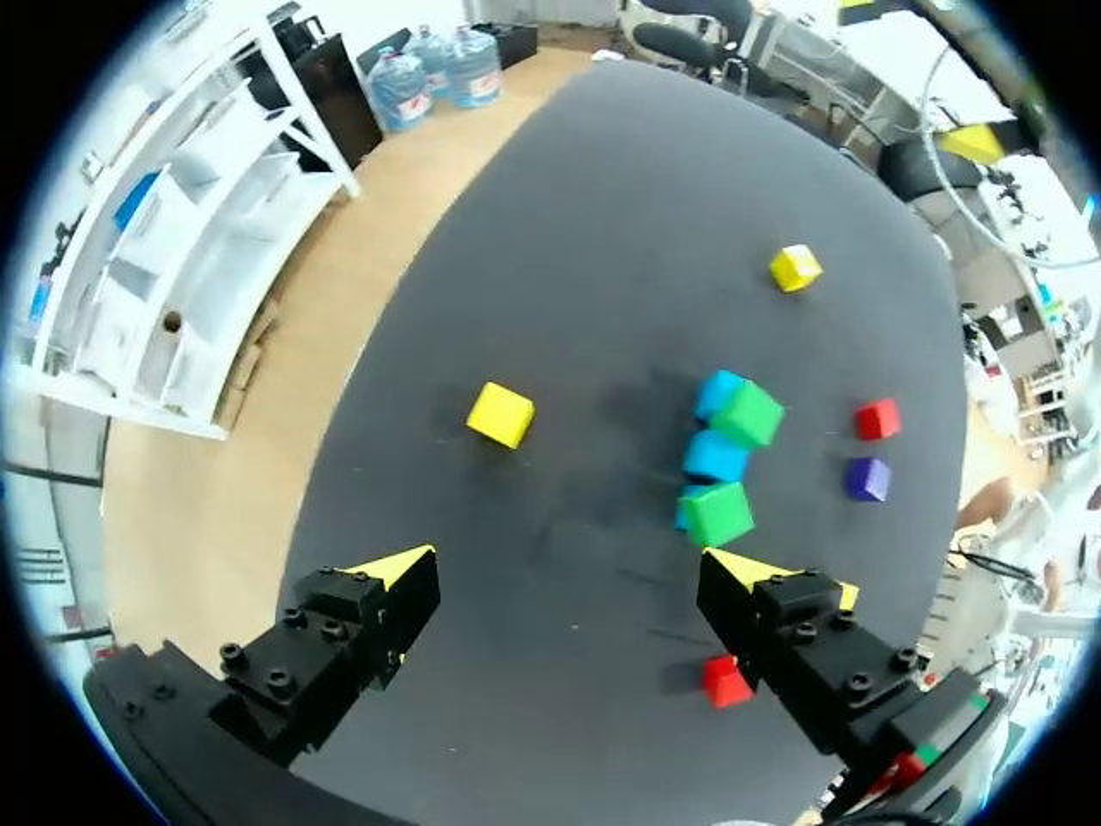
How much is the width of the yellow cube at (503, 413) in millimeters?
~36 mm.

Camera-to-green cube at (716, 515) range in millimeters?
~183 mm.

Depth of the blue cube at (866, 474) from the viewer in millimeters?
~223 mm.

